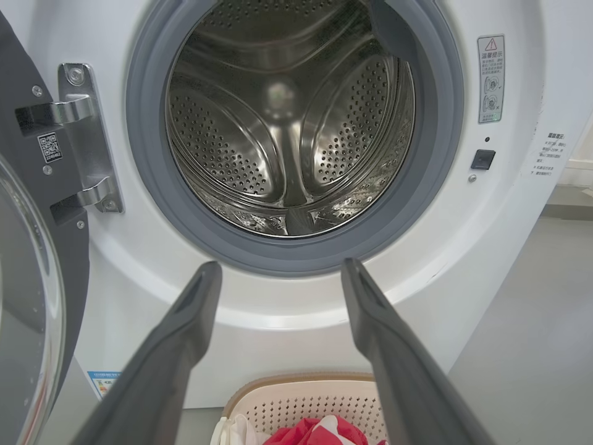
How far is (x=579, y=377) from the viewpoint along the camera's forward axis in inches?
28.98

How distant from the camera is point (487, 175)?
35.6 centimetres

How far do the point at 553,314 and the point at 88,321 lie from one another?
122.8cm

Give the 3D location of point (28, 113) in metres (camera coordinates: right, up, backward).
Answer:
(-0.216, 0.088, -0.234)

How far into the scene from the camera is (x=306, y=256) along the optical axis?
1.367 ft

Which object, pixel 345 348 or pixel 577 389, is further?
pixel 577 389

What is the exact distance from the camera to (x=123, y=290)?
0.372 metres

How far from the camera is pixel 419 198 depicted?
37.1 cm

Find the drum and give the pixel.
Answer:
(291, 124)

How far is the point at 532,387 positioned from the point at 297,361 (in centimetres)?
61.7

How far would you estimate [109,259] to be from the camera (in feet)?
1.150

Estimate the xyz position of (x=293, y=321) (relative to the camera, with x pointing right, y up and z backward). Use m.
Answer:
(-0.006, -0.149, -0.452)

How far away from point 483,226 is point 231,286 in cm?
34.0

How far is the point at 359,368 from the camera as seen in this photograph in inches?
19.32

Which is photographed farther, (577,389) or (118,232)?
(577,389)

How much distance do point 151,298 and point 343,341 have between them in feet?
0.938

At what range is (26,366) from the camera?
0.685 ft

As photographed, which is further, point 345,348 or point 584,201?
point 584,201
